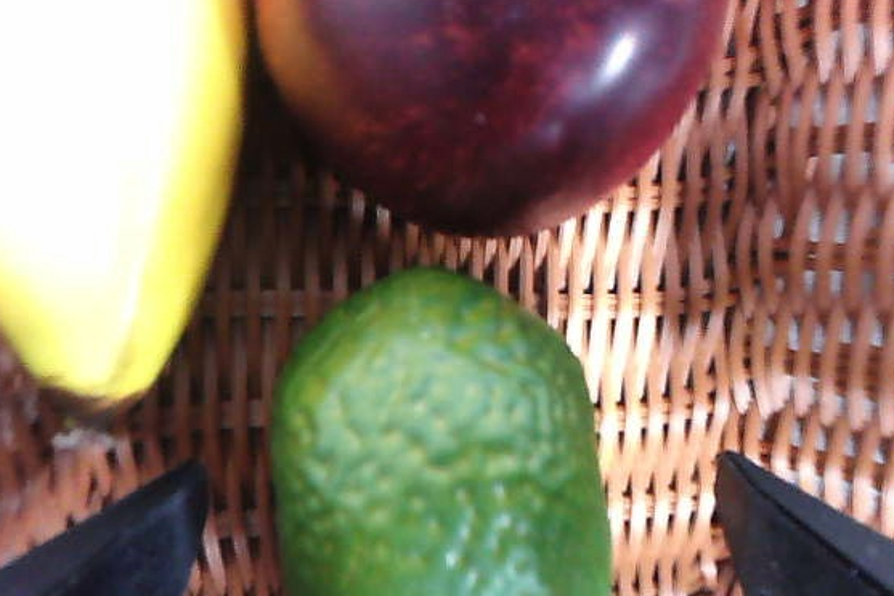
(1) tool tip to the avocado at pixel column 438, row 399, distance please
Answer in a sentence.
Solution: It measures 3.2cm.
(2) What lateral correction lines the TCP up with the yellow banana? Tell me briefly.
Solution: Approximately 5.1cm left.
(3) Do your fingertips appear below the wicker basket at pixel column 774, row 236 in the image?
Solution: Yes.
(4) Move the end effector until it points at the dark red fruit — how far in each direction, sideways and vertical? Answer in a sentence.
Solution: The offset is 0.1cm right and 6.7cm up.
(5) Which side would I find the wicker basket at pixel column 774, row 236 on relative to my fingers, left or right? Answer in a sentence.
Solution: That's right.
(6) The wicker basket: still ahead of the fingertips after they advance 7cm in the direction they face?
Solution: No
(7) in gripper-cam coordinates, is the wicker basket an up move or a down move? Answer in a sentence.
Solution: The gripper should go up.
